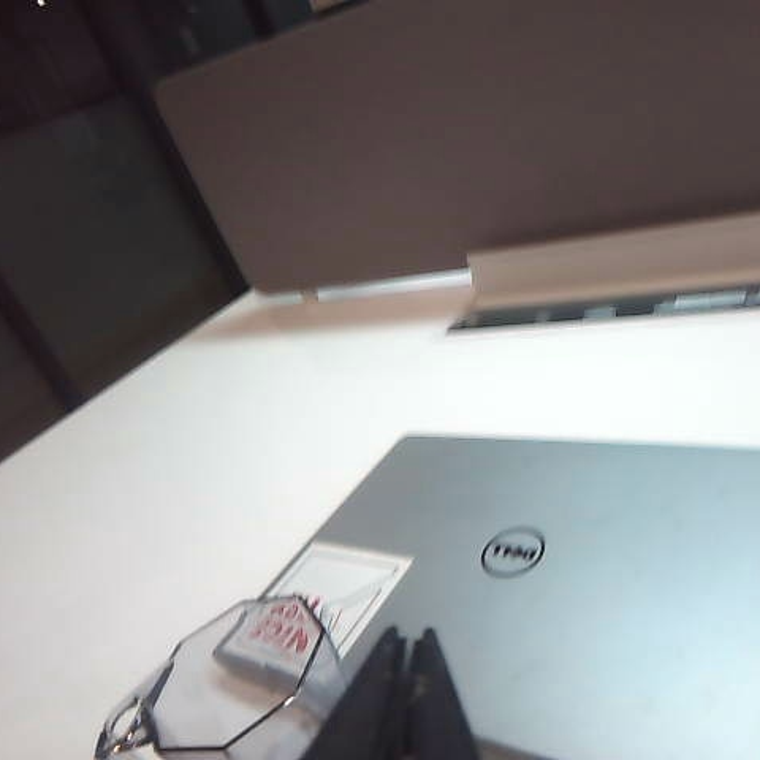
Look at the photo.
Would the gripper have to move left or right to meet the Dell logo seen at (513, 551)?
right
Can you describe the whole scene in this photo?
A silver laptop lies closed on a pale table, with a pair of thin-framed glasses and a card or label with red lettering near its corner. Behind it stands a large brownish panel, and the background to the left is dark. Dark gripper tips poke in at the bottom edge.
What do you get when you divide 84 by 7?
Dividing 84 by 7 gives 12.
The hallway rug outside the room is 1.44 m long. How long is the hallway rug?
The hallway rug is 1.44 m long.
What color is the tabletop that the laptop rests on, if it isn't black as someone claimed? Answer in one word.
White
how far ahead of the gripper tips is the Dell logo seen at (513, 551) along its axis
257 mm
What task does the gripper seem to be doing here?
Possibly reaching for items by the laptop
